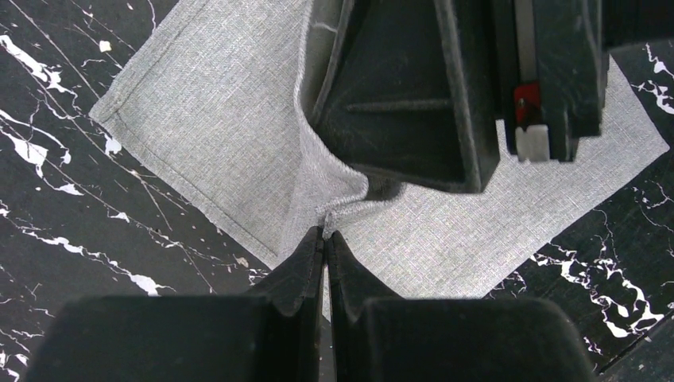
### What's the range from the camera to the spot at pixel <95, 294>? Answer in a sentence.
It's roughly 24 cm from the lens.

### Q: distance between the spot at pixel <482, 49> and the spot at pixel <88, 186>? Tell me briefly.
About 23 cm apart.

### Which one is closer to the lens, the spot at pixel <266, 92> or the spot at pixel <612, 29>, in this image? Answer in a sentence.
It looks like the spot at pixel <612, 29> is nearer.

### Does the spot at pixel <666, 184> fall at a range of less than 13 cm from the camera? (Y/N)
N

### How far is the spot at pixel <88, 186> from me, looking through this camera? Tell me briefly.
Looks like 21 cm.

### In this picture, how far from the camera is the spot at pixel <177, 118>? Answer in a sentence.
I'd say 20 cm.

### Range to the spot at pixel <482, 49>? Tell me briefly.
8 cm or so.

